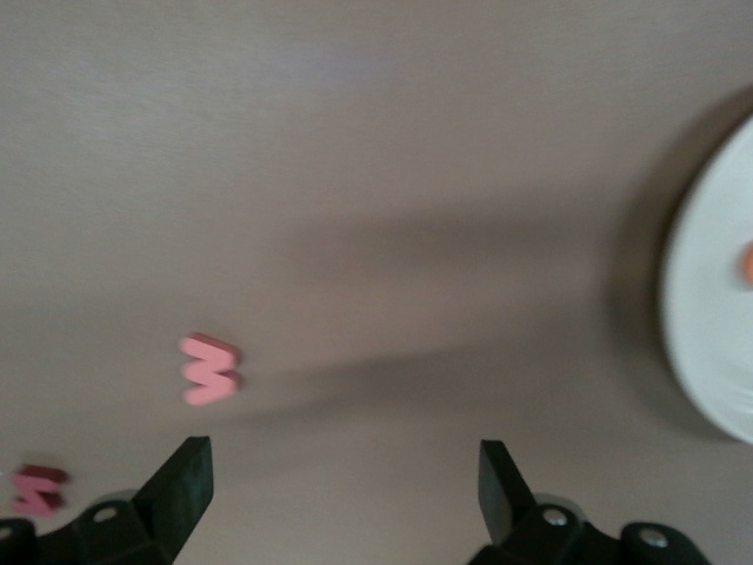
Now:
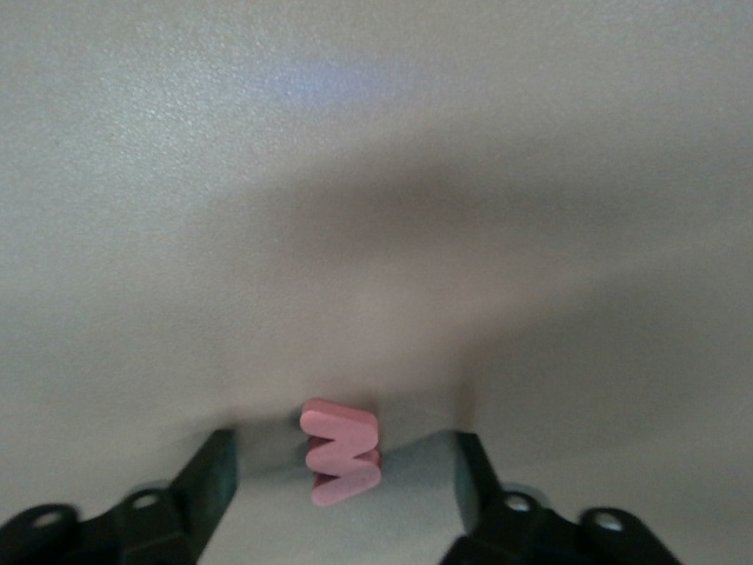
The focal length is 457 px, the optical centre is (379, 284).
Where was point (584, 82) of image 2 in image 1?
[375, 151]
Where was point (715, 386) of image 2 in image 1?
[460, 352]
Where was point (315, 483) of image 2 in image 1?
[191, 389]
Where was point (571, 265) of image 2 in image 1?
[366, 262]
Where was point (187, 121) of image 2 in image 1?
[127, 145]
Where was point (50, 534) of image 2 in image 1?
on the gripper
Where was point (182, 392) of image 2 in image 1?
[107, 320]
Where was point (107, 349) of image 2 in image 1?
[58, 285]
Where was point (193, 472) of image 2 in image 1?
on the gripper
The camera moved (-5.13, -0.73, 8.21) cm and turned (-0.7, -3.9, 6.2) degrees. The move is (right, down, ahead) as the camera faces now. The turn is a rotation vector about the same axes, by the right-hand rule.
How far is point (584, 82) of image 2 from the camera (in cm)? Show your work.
Match in image 1: (375, 151)
Lens distortion: small
Corrected for the turn = (375, 151) rotated by (0.7, 3.9, -6.2) degrees = (391, 144)
Parallax in x = 391 − 584 = -193 px
Pixels from centre = 391 − 379 = 12 px
Depth = (focal length × move right − pixels from centre × move ahead) / parallax = (457 × (-5.13) − 12 × 8.21) / (-193) = (-2344.41 − 98.52) / (-193) = -2442.93 / (-193) = 12.7 cm
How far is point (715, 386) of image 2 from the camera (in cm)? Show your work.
Match in image 1: (460, 352)
Lens distortion: small
Corrected for the turn = (460, 352) rotated by (0.7, 3.9, -6.2) degrees = (499, 336)
Parallax in x = 499 − 715 = -216 px
Pixels from centre = 499 − 379 = 120 px
Depth = (focal length × move right − pixels from centre × move ahead) / parallax = (457 × (-5.13) − 120 × 8.21) / (-216) = (-2344.41 − 985.2) / (-216) = -3329.61 / (-216) = 15.4 cm
